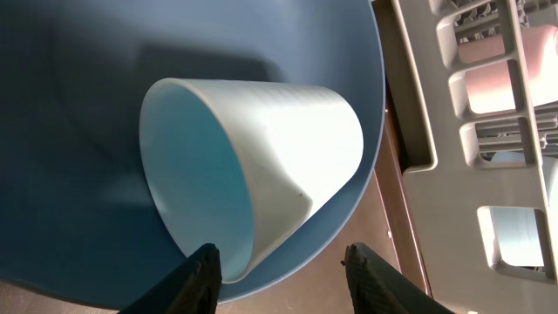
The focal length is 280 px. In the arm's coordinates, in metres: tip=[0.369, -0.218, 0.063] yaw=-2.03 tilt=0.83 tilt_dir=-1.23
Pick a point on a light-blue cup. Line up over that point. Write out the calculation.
Light-blue cup: at (261, 149)
Where the gripper would land: (200, 230)
Error right in the image ≈ -0.011 m (measured in the arm's xy plane; from this camera angle, the point appears right of the landing spot)
Error up in the image ≈ 0.034 m
Image right, in the arm's axes = (cos(yaw), sin(yaw)) = (cos(-2.03), sin(-2.03)) = (-0.443, -0.896)
Image up, in the arm's axes = (-sin(yaw), cos(yaw)) = (0.896, -0.443)
Move = error right · image right + error up · image up = -0.011 · (-0.443, -0.896) + 0.034 · (0.896, -0.443) = (0.035, -0.005) m
New position = tip + move = (0.369, -0.218) + (0.035, -0.005) = (0.404, -0.223) m
Length of the move = √(0.035² + (-0.005)²) = 0.035 m
Lined up before moving (within 0.02 m)? 0.035 ≥ 0.02, so no
